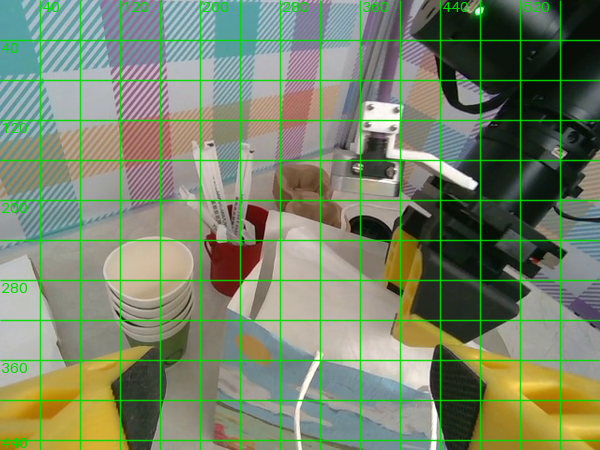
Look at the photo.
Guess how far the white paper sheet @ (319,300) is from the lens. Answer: 25.9 centimetres
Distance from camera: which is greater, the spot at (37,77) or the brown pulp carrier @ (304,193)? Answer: The brown pulp carrier @ (304,193)
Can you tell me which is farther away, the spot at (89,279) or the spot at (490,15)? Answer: The spot at (89,279)
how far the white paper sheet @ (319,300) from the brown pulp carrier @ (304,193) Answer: 41.8 centimetres
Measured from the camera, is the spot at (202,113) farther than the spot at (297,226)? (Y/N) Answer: Y
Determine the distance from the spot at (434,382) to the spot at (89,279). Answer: 58.0 centimetres
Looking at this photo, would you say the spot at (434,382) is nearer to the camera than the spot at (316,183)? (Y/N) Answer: Y
